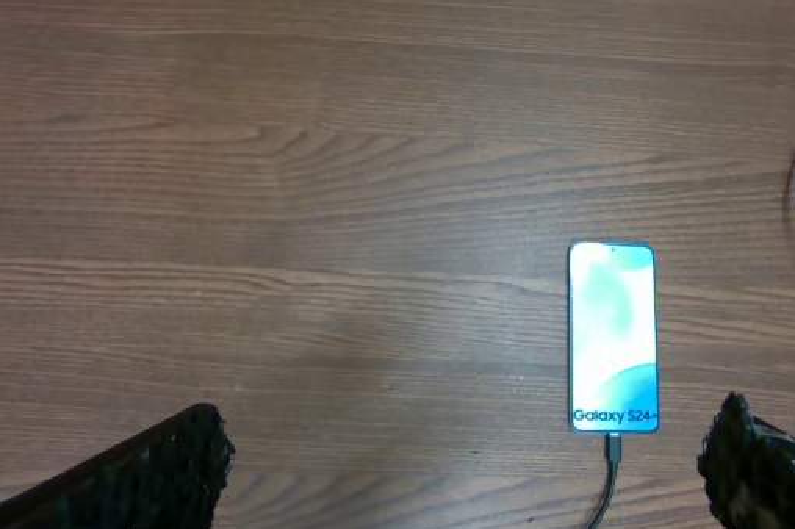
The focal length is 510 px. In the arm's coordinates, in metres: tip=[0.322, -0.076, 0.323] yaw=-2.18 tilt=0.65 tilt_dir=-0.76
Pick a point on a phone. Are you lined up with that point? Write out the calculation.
Phone: at (611, 268)
Going straight down, the gripper lands at: (428, 368)
Gap right in the picture: about 0.155 m
Gap up in the picture: about 0.085 m
Picture right, in the arm's axes = (cos(yaw), sin(yaw)) = (cos(-2.18), sin(-2.18)) = (-0.572, -0.820)
Picture up, in the arm's axes = (-sin(yaw), cos(yaw)) = (0.820, -0.572)
Move = gap right * picture right + gap up * picture up = 0.155 * (-0.572, -0.820) + 0.085 * (0.820, -0.572) = (-0.019, -0.176) m
Goal = tip + move = (0.322, -0.076) + (-0.019, -0.176) = (0.303, -0.252) m
Length of the move = sqrt((-0.019)^2 + (-0.176)^2) = 0.177 m
Lined up (within 0.02 m)? 0.177 >= 0.02, so no
